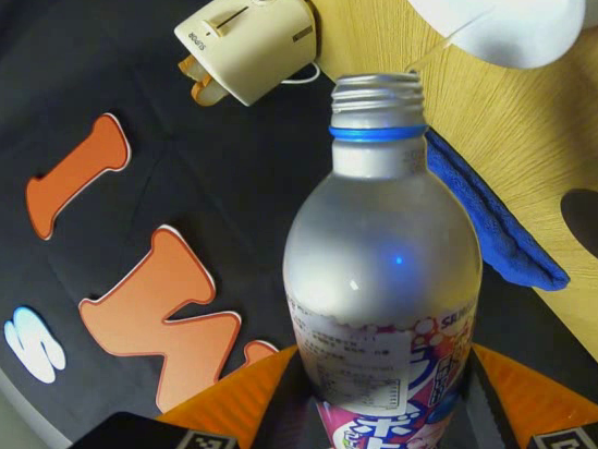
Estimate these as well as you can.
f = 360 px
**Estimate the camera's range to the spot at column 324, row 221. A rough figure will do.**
That's 9 centimeters.

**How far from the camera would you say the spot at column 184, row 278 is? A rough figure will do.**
Depth: 55 centimeters.

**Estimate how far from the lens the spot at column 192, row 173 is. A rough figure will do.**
It's 58 centimeters away.

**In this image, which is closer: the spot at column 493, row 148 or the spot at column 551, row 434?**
The spot at column 551, row 434, I think.

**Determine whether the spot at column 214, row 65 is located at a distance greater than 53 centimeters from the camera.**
no

